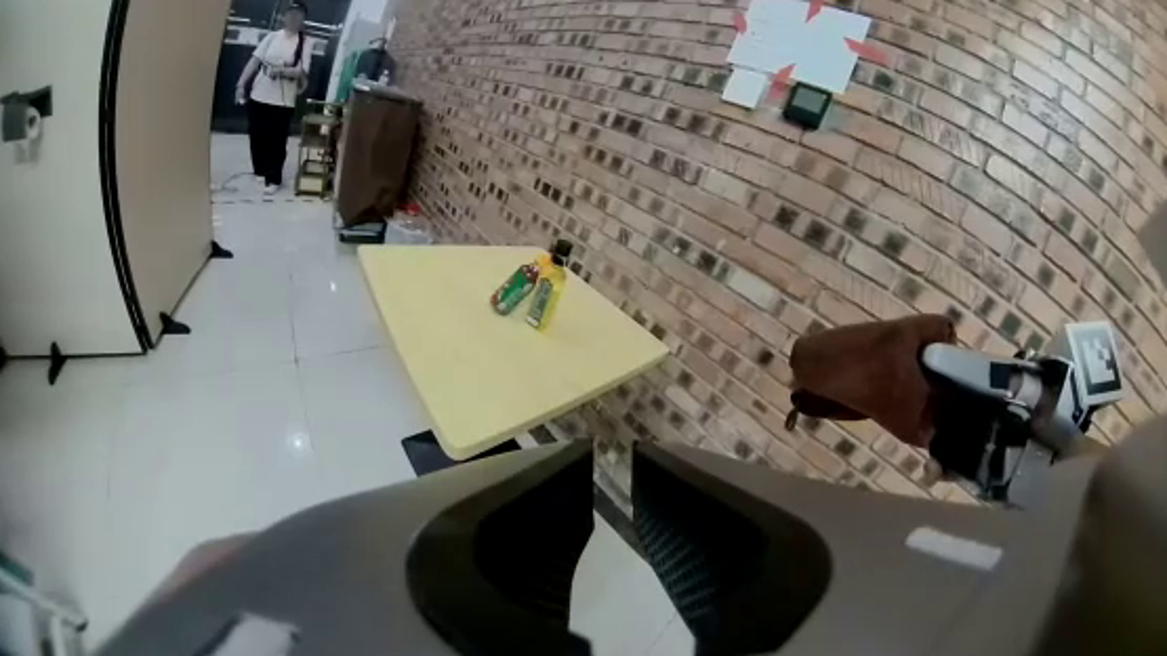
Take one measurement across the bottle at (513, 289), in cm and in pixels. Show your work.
Physical size ≈ 15.9 cm
Opposite edges: (494, 309), (546, 257)
Size in the image = √((546 - 494)² + (309 - 257)²) = 74 px
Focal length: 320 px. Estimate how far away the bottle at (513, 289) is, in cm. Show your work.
Distance = focal length × physical size / size in the image = 320 × 15.9 / 74 = 68.8 cm
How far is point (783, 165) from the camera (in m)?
0.637
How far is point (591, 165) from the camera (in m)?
0.978
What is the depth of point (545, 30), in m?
1.067
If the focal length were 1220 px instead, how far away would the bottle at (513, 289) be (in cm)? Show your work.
Distance = focal length × physical size / size in the image = 1220 × 15.9 / 74 = 262.1 cm
